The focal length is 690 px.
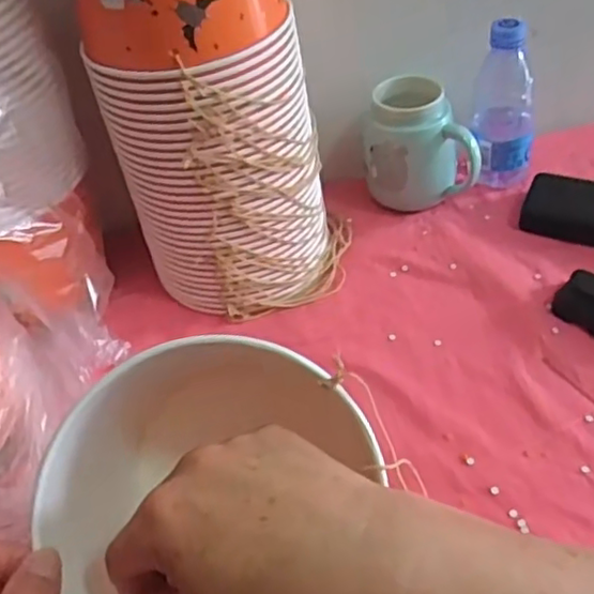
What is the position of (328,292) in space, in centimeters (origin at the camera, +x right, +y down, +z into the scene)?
(2.8, -0.4, 62.0)

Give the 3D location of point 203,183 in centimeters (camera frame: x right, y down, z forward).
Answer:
(-6.9, -8.5, 51.8)

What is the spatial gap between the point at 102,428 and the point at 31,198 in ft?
0.574

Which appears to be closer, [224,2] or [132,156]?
[224,2]

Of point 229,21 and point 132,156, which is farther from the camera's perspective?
point 132,156

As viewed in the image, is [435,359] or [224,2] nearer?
[224,2]

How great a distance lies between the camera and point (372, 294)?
2.020 ft

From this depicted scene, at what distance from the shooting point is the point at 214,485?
0.288 m

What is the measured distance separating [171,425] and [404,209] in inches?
13.08

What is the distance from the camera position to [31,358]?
53.1 centimetres

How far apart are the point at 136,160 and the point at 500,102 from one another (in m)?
0.356

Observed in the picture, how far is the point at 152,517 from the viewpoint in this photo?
0.286 meters

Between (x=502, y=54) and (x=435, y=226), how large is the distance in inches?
6.76

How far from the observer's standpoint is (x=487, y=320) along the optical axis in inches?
22.65

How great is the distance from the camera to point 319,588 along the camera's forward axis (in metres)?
0.264

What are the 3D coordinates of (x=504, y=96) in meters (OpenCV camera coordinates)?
(0.202, -0.194, 0.659)

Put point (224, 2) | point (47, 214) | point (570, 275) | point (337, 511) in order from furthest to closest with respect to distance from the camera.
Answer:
point (570, 275)
point (47, 214)
point (224, 2)
point (337, 511)

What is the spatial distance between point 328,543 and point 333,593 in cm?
1.8

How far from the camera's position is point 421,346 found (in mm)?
567

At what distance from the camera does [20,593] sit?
0.296m

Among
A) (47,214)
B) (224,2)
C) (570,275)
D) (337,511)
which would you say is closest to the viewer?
(337,511)

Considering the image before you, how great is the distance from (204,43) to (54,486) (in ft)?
0.964

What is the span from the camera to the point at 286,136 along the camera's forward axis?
54.0 cm
